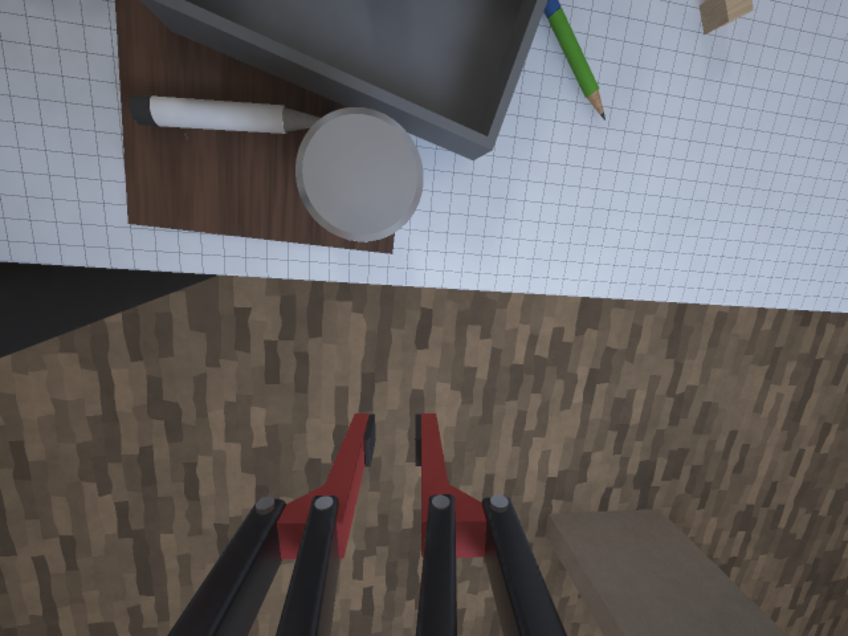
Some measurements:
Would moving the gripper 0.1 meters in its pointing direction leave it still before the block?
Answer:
Yes.
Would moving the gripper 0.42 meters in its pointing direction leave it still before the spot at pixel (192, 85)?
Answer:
No.
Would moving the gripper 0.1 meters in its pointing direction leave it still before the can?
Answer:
No.
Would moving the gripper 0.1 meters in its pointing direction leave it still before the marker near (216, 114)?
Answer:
Yes.
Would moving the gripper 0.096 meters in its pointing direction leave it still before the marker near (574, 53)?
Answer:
Yes.
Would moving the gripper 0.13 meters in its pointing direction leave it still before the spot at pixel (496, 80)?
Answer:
Yes.
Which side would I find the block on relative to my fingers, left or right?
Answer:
Confirmed: right.
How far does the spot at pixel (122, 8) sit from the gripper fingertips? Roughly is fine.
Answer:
About 0.34 meters from the spot at pixel (122, 8).
